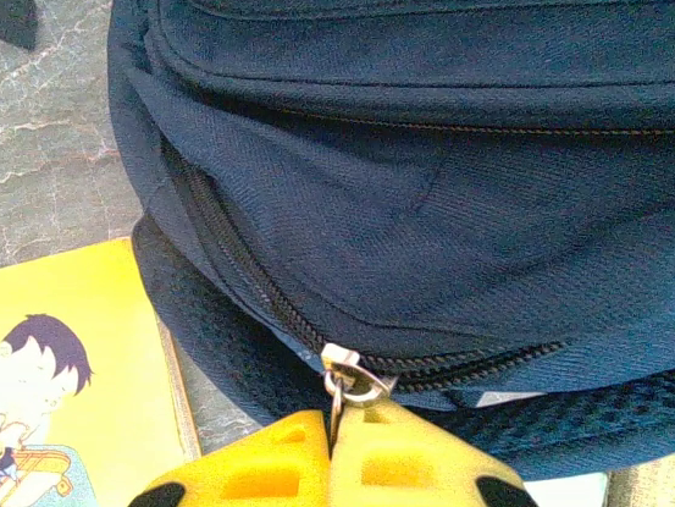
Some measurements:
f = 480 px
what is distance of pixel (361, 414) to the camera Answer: about 8.5 cm
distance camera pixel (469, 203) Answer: about 10.9 cm
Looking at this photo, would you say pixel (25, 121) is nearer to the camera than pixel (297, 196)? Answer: no
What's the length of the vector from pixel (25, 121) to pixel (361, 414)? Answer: about 21.6 cm
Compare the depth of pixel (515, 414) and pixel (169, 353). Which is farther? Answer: pixel (169, 353)
